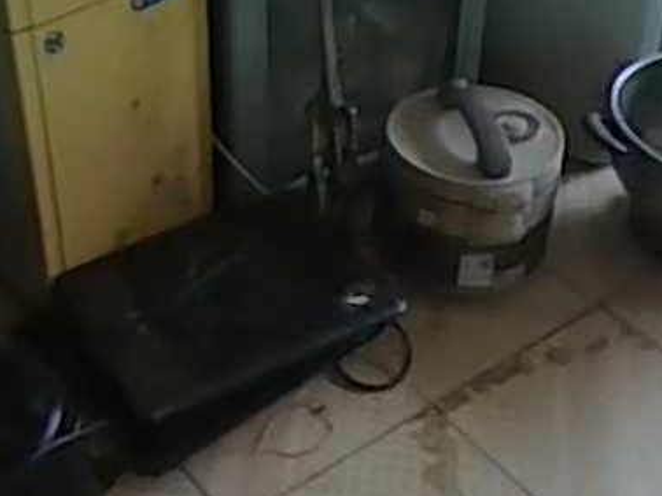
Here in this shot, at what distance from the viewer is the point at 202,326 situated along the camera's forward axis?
4.656 feet

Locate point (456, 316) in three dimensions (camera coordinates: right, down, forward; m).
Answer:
(0.165, 0.089, 1.614)

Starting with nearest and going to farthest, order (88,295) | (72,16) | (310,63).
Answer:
(72,16)
(88,295)
(310,63)

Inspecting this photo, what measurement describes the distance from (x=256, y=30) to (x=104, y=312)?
0.412 meters

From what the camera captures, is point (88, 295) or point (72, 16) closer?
point (72, 16)

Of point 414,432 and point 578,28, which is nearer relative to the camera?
point 414,432

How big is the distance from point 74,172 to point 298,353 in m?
0.350

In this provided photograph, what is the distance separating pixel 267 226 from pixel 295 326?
5.75 inches

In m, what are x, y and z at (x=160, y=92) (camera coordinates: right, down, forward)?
(-0.214, -0.195, 1.474)

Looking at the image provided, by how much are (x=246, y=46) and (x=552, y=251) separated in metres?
0.528

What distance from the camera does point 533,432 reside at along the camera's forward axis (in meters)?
1.484

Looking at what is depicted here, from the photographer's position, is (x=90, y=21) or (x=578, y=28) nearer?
(x=90, y=21)

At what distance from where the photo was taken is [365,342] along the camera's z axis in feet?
4.876

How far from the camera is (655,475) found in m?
1.453

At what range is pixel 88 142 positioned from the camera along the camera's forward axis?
1.411 meters

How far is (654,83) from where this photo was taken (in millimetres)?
1771

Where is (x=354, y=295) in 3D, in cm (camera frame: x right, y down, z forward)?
(2.8, 5.7, 147.7)

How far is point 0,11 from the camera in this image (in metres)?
1.221

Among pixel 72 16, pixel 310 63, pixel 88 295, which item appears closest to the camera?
pixel 72 16

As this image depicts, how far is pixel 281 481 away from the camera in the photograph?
4.558 feet

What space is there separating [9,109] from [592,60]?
88.1 cm

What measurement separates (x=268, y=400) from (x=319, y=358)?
0.272ft

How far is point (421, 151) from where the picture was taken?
5.099 feet
